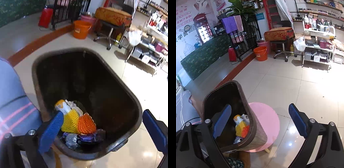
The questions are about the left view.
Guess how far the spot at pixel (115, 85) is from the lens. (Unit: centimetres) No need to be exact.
28 centimetres
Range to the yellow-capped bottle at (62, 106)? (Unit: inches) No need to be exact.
17 inches
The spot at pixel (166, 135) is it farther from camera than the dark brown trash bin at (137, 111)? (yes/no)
no
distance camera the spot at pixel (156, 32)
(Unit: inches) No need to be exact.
38 inches
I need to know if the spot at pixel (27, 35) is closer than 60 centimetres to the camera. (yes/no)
no
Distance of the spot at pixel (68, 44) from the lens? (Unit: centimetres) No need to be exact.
143 centimetres
